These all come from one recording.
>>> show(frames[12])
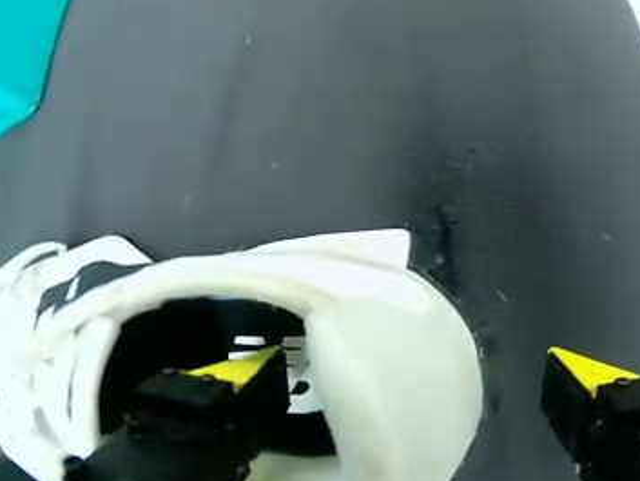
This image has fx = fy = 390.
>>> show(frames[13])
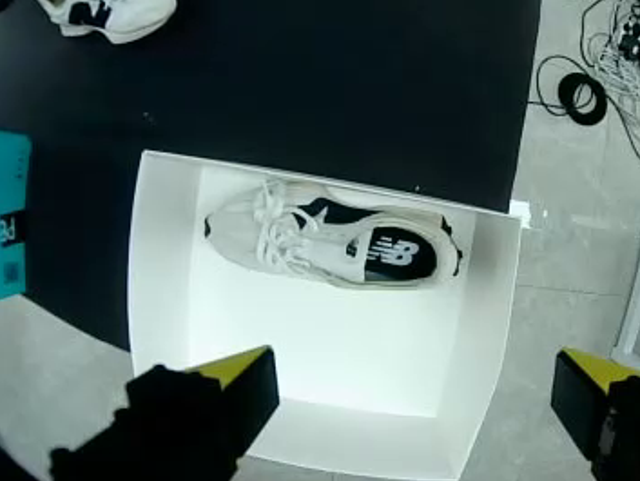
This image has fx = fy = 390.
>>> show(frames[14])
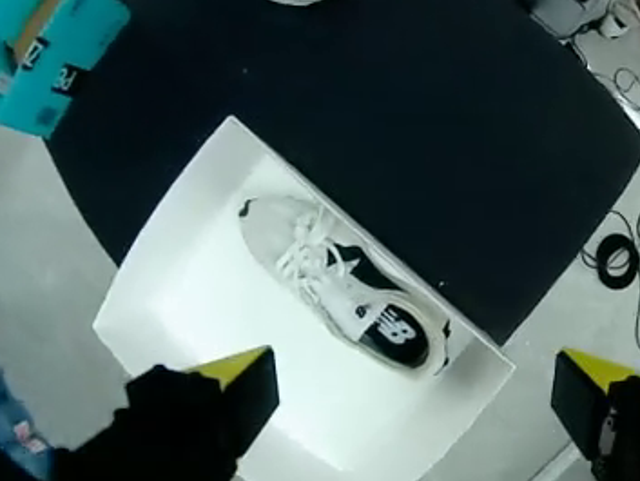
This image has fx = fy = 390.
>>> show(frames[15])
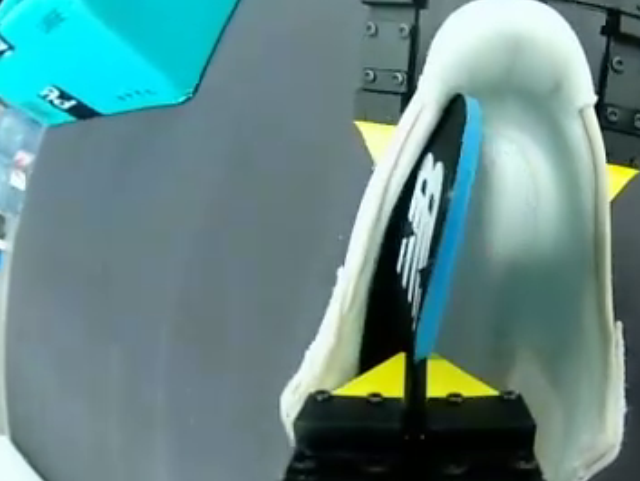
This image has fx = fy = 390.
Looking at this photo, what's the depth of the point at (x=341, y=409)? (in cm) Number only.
8.5
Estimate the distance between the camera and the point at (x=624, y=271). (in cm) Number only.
14.6
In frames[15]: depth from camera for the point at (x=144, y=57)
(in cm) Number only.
22.4
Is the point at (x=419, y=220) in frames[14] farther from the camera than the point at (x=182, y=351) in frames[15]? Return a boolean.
True
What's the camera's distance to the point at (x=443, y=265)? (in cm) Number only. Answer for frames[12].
15.9
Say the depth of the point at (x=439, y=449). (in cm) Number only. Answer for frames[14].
33.7
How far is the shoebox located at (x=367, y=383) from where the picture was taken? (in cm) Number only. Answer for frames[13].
49.0
